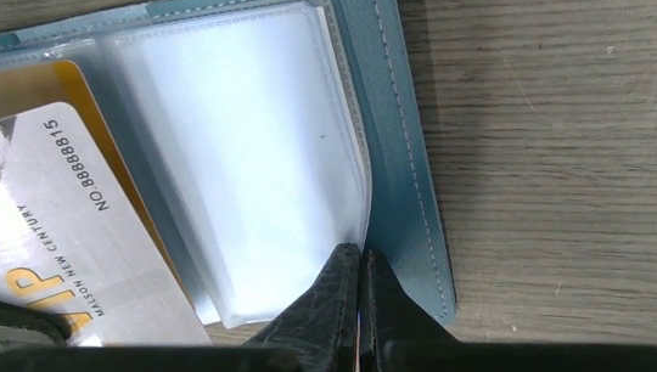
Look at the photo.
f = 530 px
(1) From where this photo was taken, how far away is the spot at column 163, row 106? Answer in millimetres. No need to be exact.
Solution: 138 mm
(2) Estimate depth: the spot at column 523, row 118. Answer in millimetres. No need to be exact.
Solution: 119 mm
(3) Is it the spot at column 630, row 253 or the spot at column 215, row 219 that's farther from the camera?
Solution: the spot at column 215, row 219
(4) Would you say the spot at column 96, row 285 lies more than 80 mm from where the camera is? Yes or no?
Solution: yes
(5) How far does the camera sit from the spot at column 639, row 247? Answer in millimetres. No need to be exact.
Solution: 126 mm
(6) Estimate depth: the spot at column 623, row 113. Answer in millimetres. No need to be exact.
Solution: 111 mm
